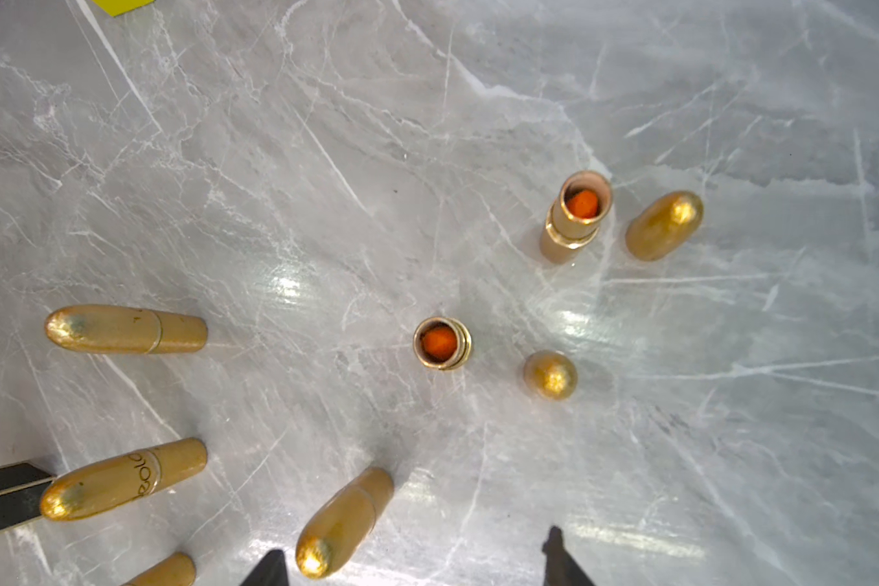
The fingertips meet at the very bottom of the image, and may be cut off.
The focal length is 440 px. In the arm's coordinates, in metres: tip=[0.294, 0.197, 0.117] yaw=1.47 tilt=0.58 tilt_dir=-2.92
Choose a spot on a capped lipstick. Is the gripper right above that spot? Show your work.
Capped lipstick: pixel (342, 519)
Where the gripper would land: (465, 464)
Offset right in the picture ≈ -0.037 m
Offset up in the picture ≈ -0.008 m
Picture right, in the arm's axes = (cos(yaw), sin(yaw)) = (cos(1.47), sin(1.47)) = (0.101, 0.995)
Picture up, in the arm's axes = (-sin(yaw), cos(yaw)) = (-0.995, 0.101)
Move = offset right × picture right + offset up × picture up = -0.037 × (0.101, 0.995) + (-0.008) × (-0.995, 0.101) = (0.004, -0.038) m
Target = tip + move = (0.294, 0.197) + (0.004, -0.038) = (0.298, 0.159) m
Distance to move = √(0.004² + (-0.038)²) = 0.038 m
Lined up (within 0.02 m)? 0.038 ≥ 0.02, so no
